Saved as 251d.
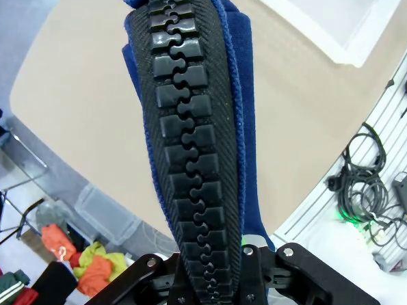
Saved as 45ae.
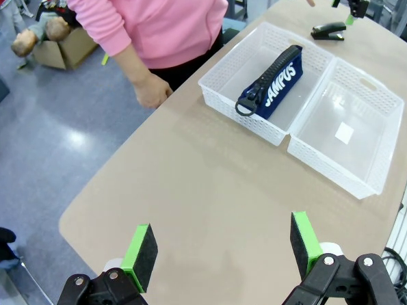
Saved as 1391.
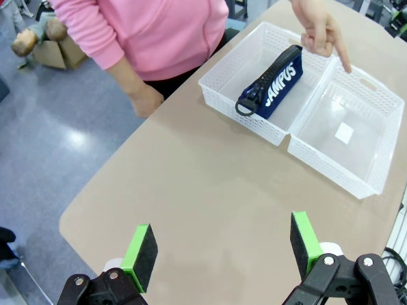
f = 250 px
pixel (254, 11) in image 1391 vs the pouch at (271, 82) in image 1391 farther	pixel (254, 11) in image 1391
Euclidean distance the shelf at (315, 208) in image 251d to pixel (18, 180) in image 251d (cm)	182
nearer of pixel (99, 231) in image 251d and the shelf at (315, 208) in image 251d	shelf at (315, 208) in image 251d
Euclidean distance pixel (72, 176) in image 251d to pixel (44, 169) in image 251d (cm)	23
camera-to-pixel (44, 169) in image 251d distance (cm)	141
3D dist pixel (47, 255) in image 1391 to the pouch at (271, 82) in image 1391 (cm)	157
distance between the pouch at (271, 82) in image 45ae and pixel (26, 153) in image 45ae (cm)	190
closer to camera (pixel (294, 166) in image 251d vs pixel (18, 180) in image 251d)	pixel (294, 166) in image 251d
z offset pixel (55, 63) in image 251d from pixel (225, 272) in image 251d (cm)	31
